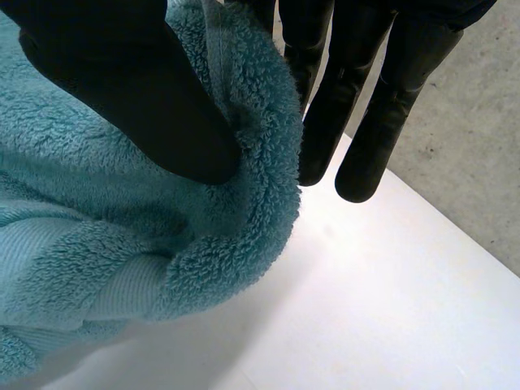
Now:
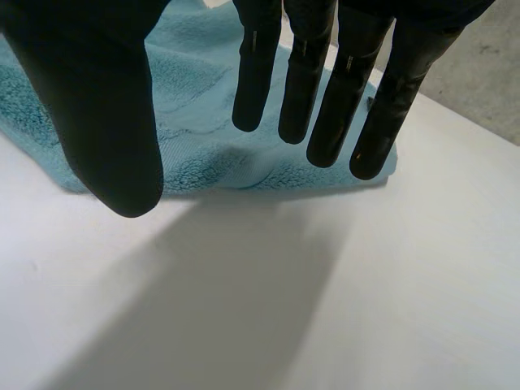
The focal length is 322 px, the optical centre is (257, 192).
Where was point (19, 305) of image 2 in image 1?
out of view
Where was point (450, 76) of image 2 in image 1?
[505, 230]
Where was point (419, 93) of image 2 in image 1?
[469, 237]
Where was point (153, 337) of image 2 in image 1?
out of view
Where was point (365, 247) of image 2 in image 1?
out of view
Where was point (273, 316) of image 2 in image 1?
out of view
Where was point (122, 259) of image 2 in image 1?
out of view
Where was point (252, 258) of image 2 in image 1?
out of view
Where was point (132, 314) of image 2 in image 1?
out of view
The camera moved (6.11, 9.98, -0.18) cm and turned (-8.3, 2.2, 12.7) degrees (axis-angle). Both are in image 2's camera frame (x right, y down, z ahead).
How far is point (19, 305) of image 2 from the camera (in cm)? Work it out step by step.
In image 1: out of view, so can't triangulate
Estimated depth ≈ 18.3 cm
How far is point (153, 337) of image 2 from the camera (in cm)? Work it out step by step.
In image 1: out of view, so can't triangulate
Estimated depth ≈ 18.7 cm
